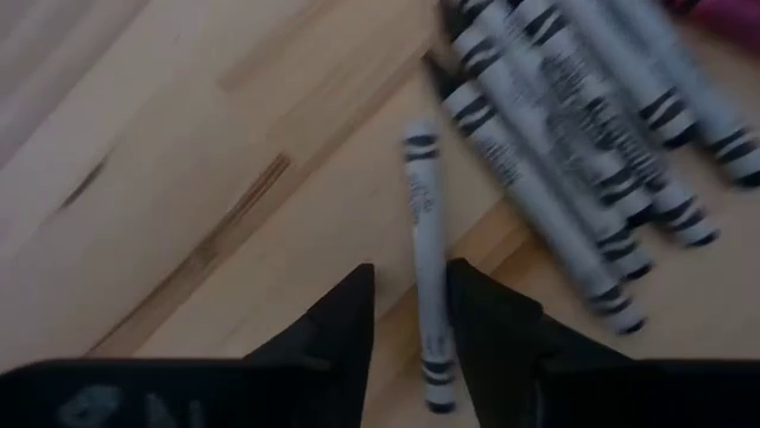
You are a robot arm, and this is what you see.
Let me know the length of the grey crayon @ (483,130). Round it. Answer: 0.10 meters.
